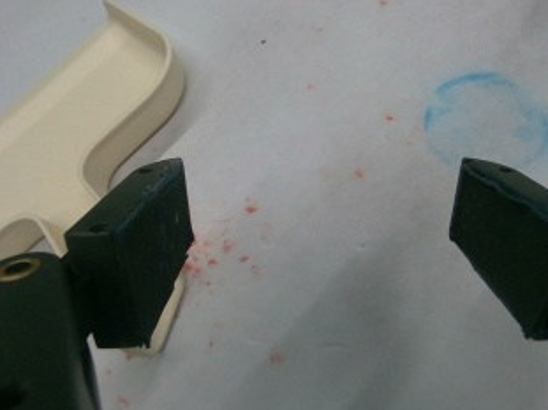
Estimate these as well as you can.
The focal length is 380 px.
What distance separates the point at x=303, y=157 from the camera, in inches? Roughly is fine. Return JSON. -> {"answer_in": 6}
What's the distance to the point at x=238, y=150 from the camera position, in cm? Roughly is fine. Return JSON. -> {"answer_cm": 17}
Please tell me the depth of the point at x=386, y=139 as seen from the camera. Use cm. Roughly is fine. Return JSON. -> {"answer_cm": 15}
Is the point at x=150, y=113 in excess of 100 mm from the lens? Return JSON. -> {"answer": true}
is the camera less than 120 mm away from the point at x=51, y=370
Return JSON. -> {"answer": true}
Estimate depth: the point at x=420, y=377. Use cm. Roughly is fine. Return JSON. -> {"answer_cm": 11}
